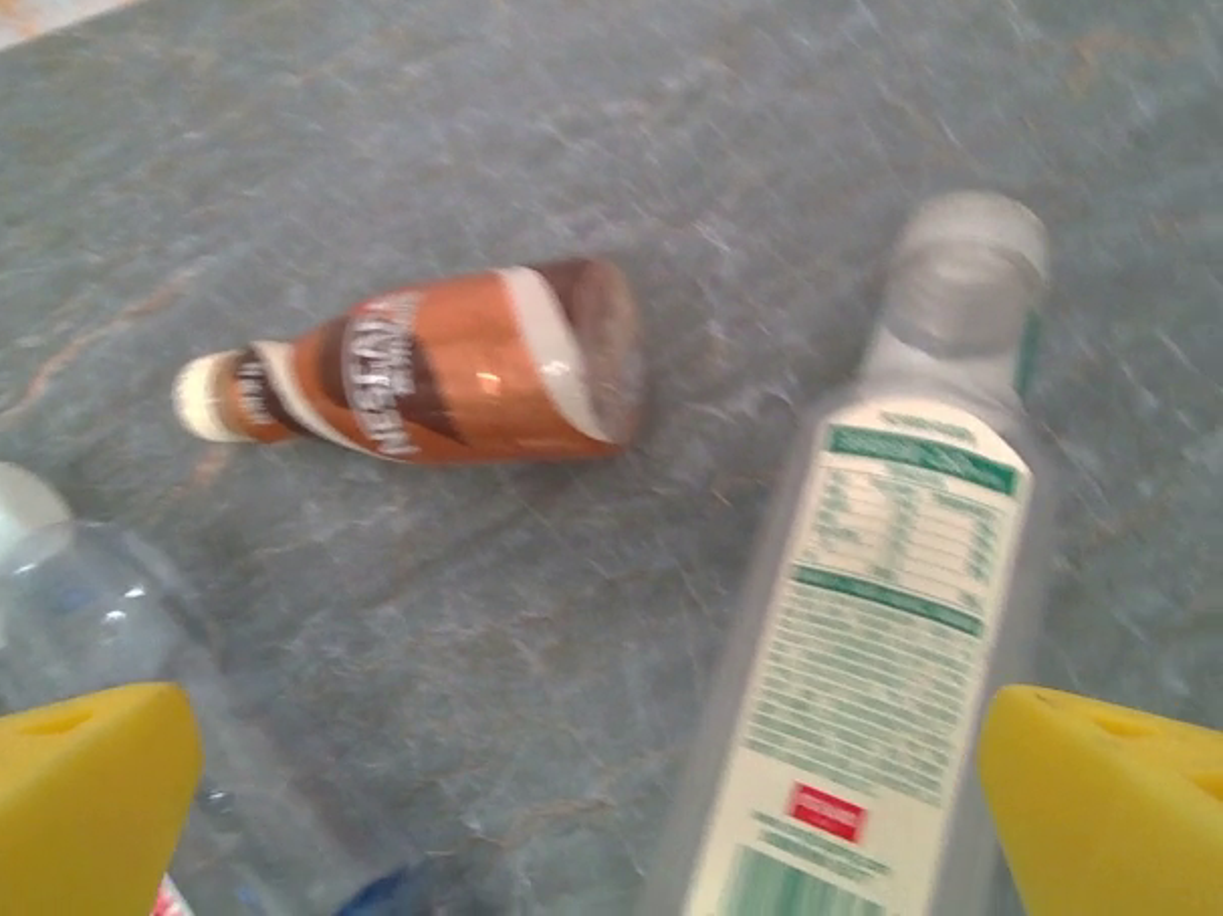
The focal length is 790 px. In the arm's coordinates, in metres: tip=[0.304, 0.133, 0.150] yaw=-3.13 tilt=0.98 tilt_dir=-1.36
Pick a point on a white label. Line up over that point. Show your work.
White label: pixel (852, 739)
Going straight down, the gripper lands at: (688, 773)
Error right in the picture ≈ 0.032 m
Error up in the picture ≈ 0.005 m
Picture right, in the arm's axes = (cos(yaw), sin(yaw)) = (cos(-3.13), sin(-3.13)) = (-1.000, -0.012)
Picture up, in the arm's axes = (-sin(yaw), cos(yaw)) = (0.012, -1.000)
Move = error right · picture right + error up · picture up = 0.032 · (-1.000, -0.012) + 0.005 · (0.012, -1.000) = (-0.032, -0.005) m
New position = tip + move = (0.304, 0.133) + (-0.032, -0.005) = (0.272, 0.128) m
Length of the move = √((-0.032)² + (-0.005)²) = 0.032 m
Lined up already (within 0.02 m)? 0.032 ≥ 0.02, so no
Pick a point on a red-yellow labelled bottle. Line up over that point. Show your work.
Red-yellow labelled bottle: pixel (517, 362)
Going straight down, the gripper lands at: (688, 773)
Error right in the picture ≈ -0.039 m
Error up in the picture ≈ 0.100 m
Picture right, in the arm's axes = (cos(yaw), sin(yaw)) = (cos(-3.13), sin(-3.13)) = (-1.000, -0.012)
Picture up, in the arm's axes = (-sin(yaw), cos(yaw)) = (0.012, -1.000)
Move = error right · picture right + error up · picture up = -0.039 · (-1.000, -0.012) + 0.100 · (0.012, -1.000) = (0.040, -0.100) m
New position = tip + move = (0.304, 0.133) + (0.040, -0.100) = (0.344, 0.033) m
Length of the move = √(0.040² + (-0.100)²) = 0.108 m
Lined up already (within 0.02 m)? 0.108 ≥ 0.02, so no
